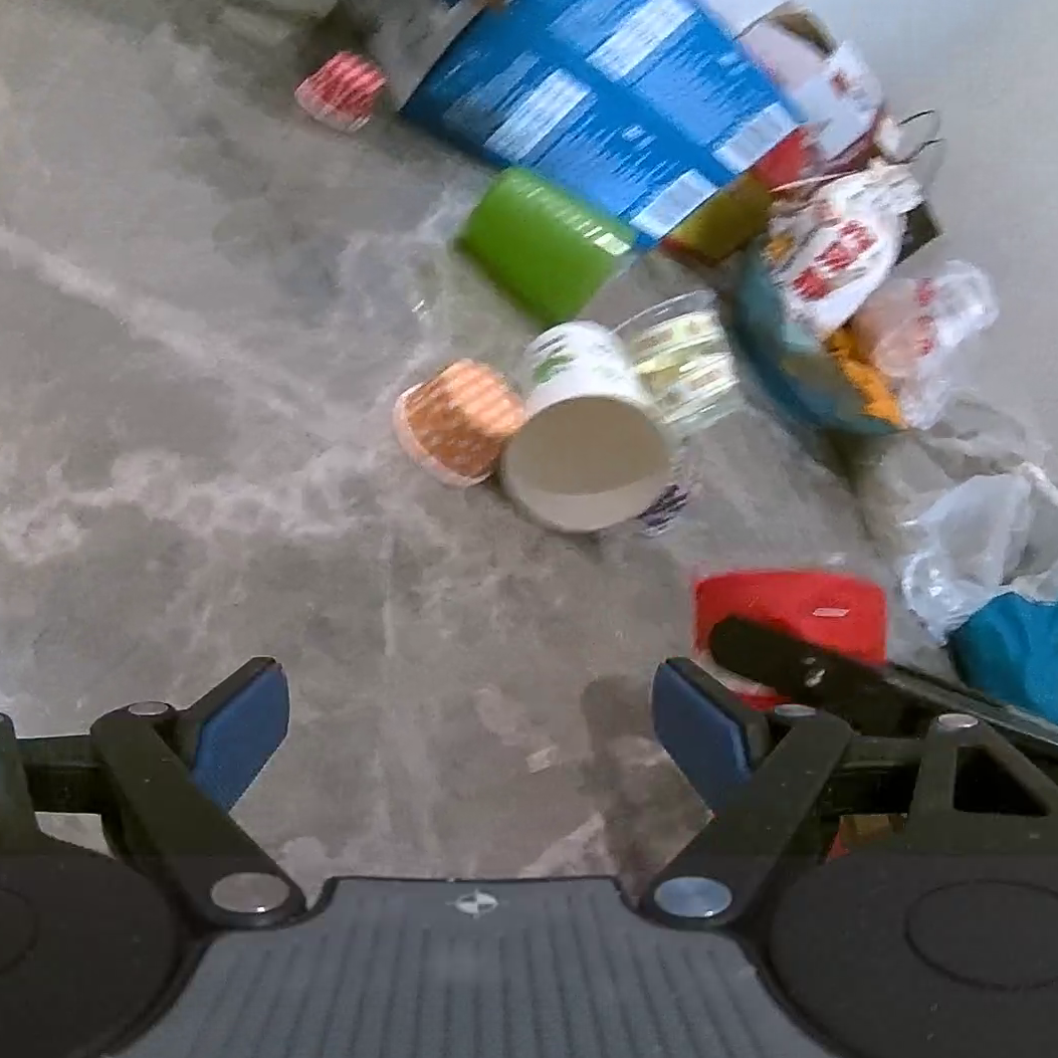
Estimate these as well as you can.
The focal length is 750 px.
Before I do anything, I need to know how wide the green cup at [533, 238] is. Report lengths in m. 0.081 meters.
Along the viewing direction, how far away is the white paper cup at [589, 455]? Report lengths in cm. 29.9 centimeters.
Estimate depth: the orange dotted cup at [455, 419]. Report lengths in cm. 28.3 centimeters.
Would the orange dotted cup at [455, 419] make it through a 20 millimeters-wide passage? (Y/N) N.
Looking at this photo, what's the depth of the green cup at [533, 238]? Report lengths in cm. 39.0 centimeters.
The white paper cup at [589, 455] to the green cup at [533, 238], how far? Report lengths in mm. 155 millimeters.
